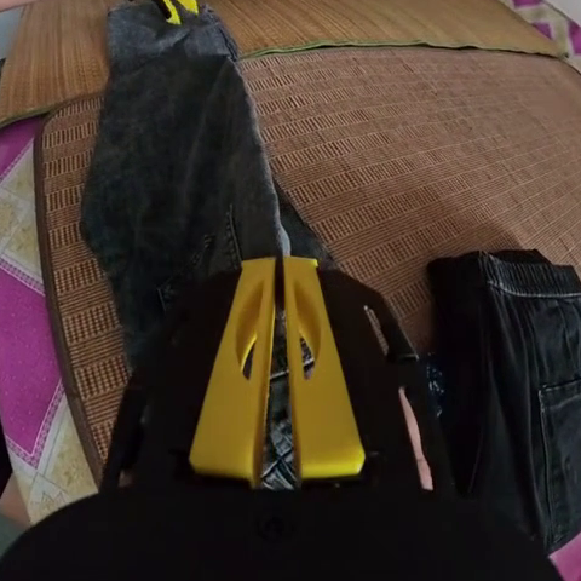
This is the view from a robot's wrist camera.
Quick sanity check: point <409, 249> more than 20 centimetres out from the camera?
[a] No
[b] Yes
b
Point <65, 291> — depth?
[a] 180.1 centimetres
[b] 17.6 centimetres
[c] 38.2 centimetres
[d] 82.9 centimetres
c
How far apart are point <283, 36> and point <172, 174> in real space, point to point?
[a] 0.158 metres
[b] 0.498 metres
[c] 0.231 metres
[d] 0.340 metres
b
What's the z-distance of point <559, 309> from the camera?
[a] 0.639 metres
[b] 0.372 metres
b
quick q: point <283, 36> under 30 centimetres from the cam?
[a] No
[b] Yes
a
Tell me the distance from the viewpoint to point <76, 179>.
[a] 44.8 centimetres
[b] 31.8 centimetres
a
